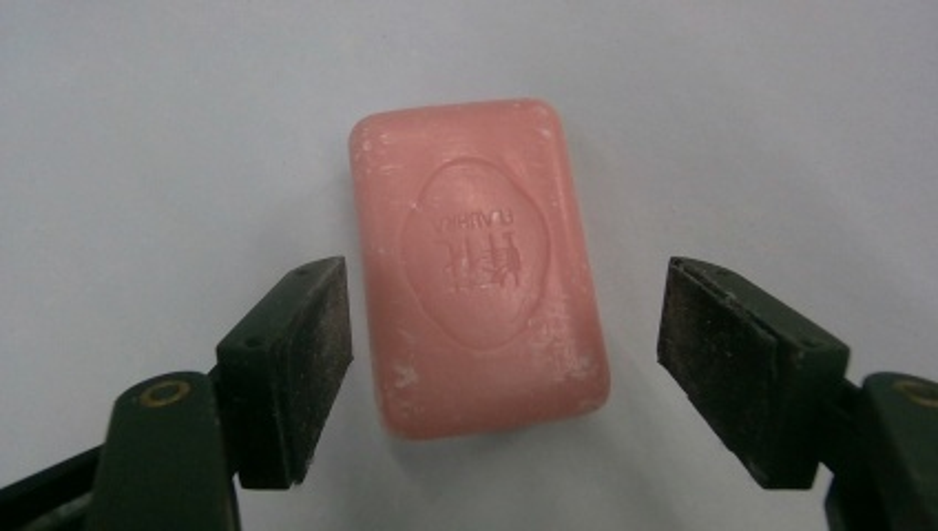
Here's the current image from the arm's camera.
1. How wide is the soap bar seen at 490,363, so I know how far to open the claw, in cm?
My estimate is 4.9 cm.
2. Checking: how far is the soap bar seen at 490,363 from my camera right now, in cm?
10.1 cm or so.
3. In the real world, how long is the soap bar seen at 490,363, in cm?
Best guess, 7.2 cm.
